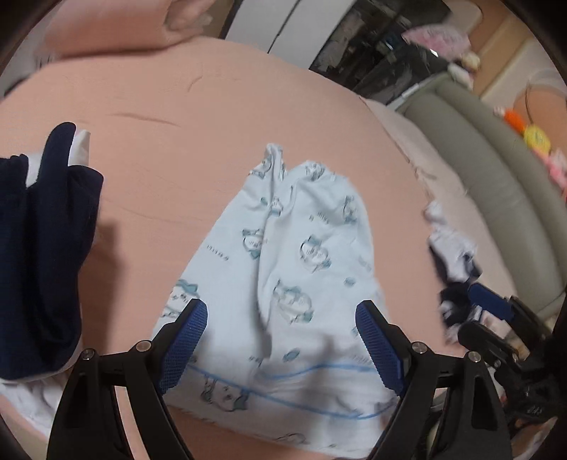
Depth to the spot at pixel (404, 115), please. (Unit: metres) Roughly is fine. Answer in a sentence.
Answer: The camera is 1.05 metres from the spot at pixel (404, 115).
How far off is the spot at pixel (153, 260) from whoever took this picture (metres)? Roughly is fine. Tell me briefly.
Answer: Roughly 0.17 metres from the viewpoint.
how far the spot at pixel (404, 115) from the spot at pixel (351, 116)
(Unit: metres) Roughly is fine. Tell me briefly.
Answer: 0.80 metres
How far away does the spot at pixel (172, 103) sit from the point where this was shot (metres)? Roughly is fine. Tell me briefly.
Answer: 0.28 metres from the camera.
